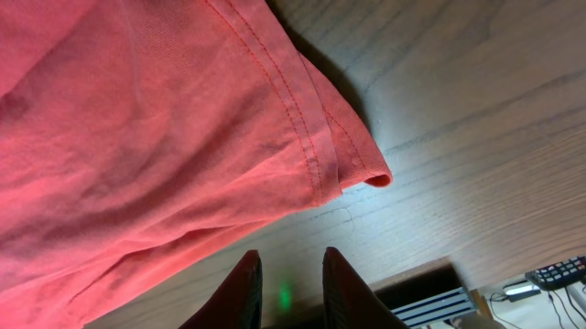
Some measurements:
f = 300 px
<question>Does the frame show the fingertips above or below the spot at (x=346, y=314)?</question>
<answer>above</answer>
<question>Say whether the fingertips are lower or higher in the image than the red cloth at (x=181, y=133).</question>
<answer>lower</answer>
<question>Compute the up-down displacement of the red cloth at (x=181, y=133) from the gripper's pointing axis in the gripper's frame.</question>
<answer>up by 1.7 cm</answer>
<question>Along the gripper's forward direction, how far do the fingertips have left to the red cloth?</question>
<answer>8.7 cm</answer>
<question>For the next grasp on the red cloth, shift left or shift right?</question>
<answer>left</answer>
